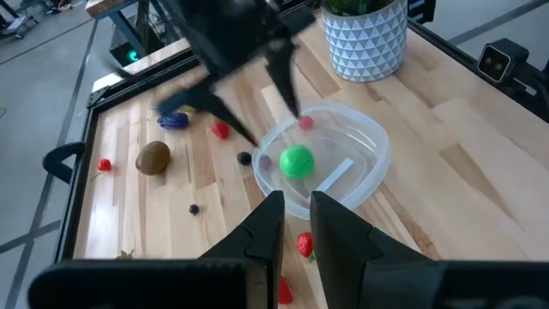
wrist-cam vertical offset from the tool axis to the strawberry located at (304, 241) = Down 152 mm.
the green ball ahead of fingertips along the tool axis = 265 mm.
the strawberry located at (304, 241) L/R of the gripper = Right.
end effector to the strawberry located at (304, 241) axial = 180 mm.
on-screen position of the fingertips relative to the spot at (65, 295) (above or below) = Above.
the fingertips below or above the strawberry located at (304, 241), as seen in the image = Above.
